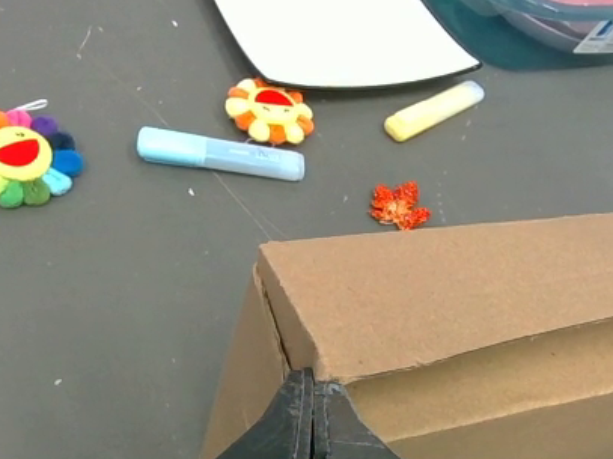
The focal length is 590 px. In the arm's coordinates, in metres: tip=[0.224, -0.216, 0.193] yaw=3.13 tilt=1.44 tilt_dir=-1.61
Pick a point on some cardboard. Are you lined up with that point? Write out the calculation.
Cardboard: at (609, 363)
Going straight down, the gripper lands at: (314, 386)
Offset right in the picture ≈ 0.097 m
Offset up in the picture ≈ 0.022 m
Picture right, in the arm's axes = (cos(yaw), sin(yaw)) = (cos(3.13), sin(3.13)) = (-1.000, 0.012)
Picture up, in the arm's axes = (-sin(yaw), cos(yaw)) = (-0.012, -1.000)
Move = offset right × picture right + offset up × picture up = 0.097 × (-1.000, 0.012) + 0.022 × (-0.012, -1.000) = (-0.097, -0.021) m
New position = tip + move = (0.224, -0.216) + (-0.097, -0.021) = (0.127, -0.237) m
Length of the move = √((-0.097)² + (-0.021)²) = 0.099 m
Lined up (within 0.02 m)? 0.099 ≥ 0.02, so no
